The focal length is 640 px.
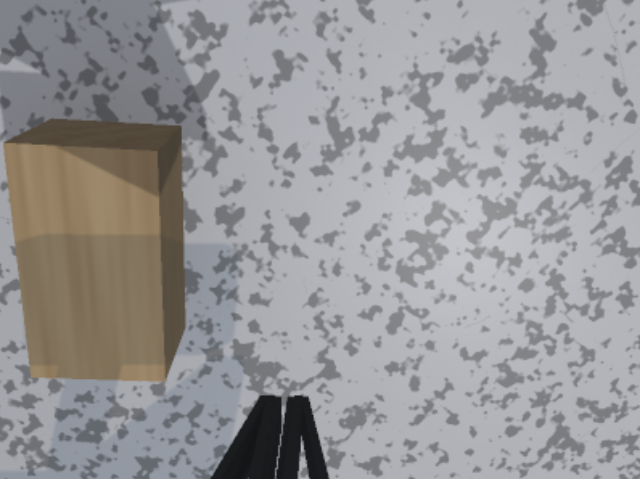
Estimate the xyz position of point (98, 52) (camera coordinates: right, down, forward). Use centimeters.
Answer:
(-6.4, -5.4, 18.5)

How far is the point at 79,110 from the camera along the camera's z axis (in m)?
0.19

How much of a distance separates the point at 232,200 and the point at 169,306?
0.125 feet

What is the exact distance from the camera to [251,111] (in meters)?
0.19

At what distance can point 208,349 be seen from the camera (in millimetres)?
222

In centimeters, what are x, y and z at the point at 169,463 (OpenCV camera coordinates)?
(-5.5, 8.2, 23.9)

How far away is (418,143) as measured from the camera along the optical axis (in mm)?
196

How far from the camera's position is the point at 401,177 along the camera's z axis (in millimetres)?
200

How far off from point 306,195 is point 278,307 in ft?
0.13

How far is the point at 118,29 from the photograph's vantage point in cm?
18.3

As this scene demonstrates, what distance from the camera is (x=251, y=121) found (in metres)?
0.19

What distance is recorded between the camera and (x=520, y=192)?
7.96 inches

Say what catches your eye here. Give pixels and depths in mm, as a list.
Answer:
- block (98,246): 173 mm
